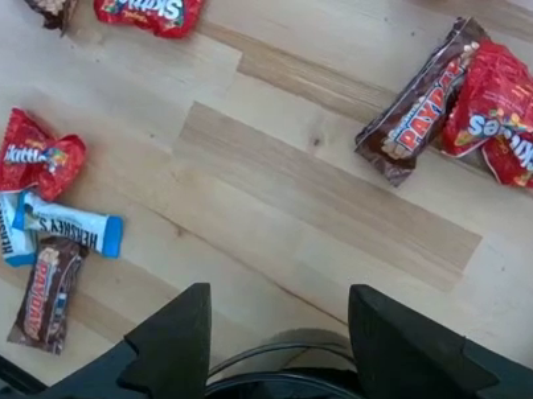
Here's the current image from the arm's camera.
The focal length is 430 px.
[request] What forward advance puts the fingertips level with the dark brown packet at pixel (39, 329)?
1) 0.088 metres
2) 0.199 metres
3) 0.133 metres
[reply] 2
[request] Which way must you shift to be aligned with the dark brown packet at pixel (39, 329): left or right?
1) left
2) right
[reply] 1
